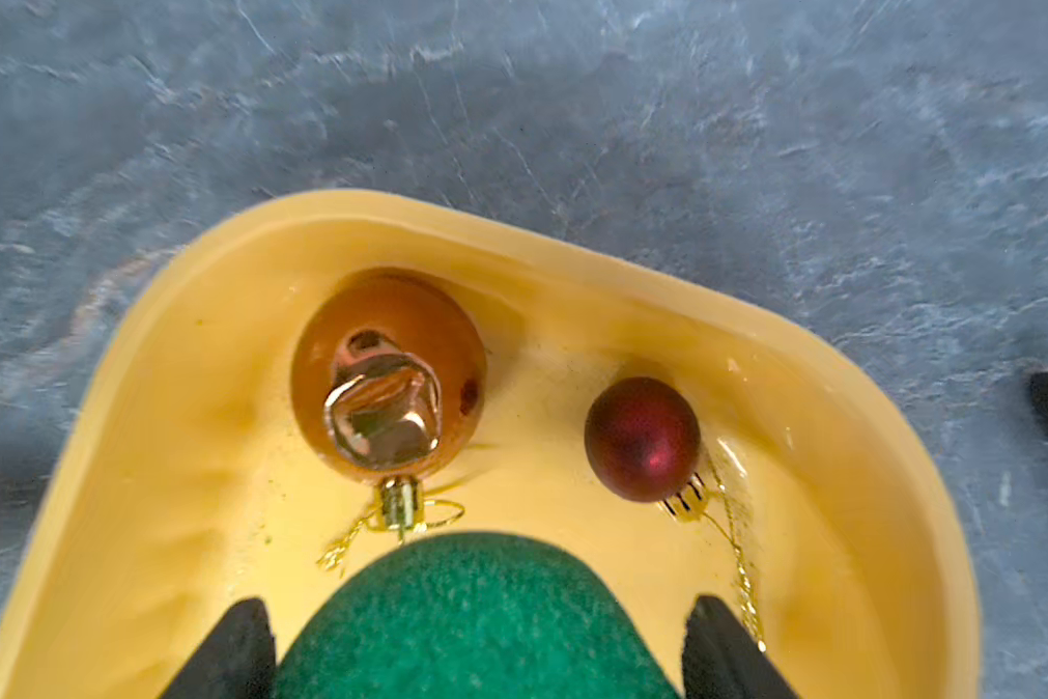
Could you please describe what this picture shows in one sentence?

A wrist or gripper camera looks down at two round bauble ornaments with gold strings lying in a tray on a veined surface, with part of a fuzzy object and two dark gripper tips at the bottom edge.

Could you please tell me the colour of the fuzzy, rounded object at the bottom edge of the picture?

Green

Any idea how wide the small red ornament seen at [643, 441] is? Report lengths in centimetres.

Approx. 2.7 cm.

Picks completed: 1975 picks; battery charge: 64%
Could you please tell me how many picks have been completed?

1975 picks

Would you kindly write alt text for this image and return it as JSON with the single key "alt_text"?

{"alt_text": "Two shiny bauble ornaments with gold strings in a container on a veined stone-look surface, seen from above"}

